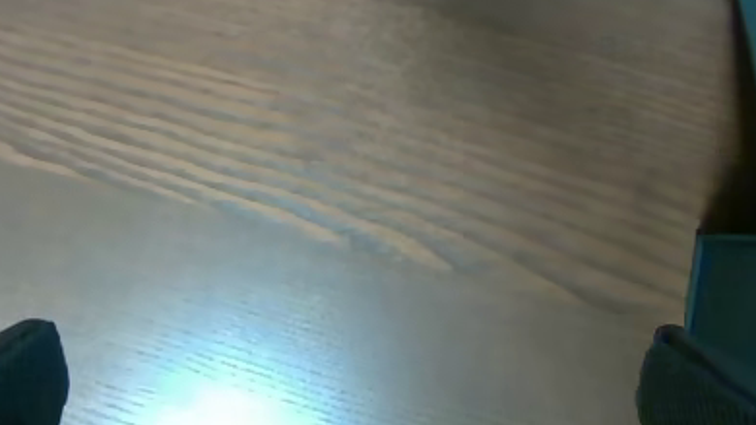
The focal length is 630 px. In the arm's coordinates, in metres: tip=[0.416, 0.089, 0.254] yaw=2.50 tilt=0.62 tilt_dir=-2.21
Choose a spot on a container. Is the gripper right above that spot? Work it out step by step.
Container: pixel (731, 292)
Where the gripper would land: (344, 270)
Gap right in the image ≈ 0.198 m
Gap up in the image ≈ -0.008 m
Image right, in the arm's axes = (cos(yaw), sin(yaw)) = (cos(2.50), sin(2.50)) = (-0.801, 0.598)
Image up, in the arm's axes = (-sin(yaw), cos(yaw)) = (-0.598, -0.801)
Move = gap right × image right + gap up × image up = 0.198 × (-0.801, 0.598) + (-0.008) × (-0.598, -0.801) = (-0.154, 0.125) m
Target = tip + move = (0.416, 0.089) + (-0.154, 0.125) = (0.262, 0.214) m
Length of the move = √((-0.154)² + 0.125²) = 0.198 m
Lined up (within 0.02 m)? 0.198 ≥ 0.02, so no
